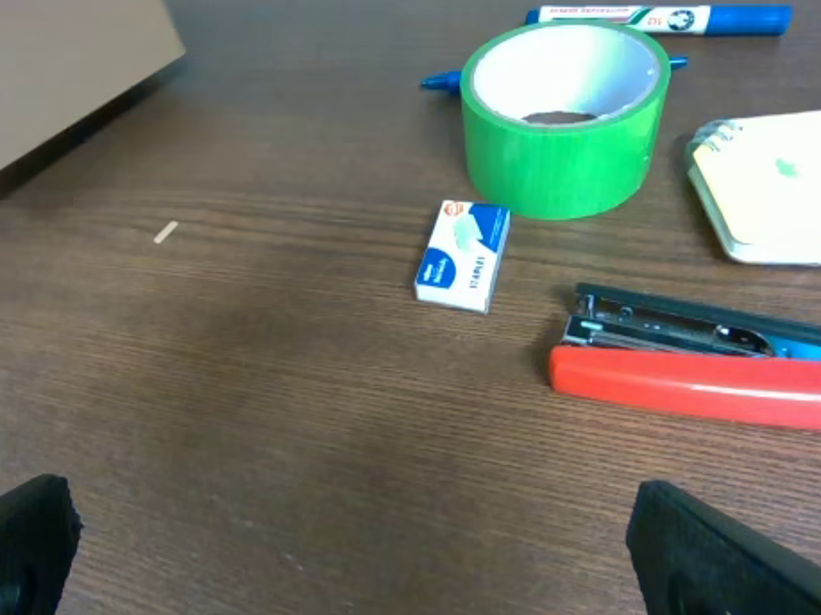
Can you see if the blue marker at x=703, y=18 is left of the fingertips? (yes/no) No.
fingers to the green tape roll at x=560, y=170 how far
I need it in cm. That's about 20.1 centimetres.
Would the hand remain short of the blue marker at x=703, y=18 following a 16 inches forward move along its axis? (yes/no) No.
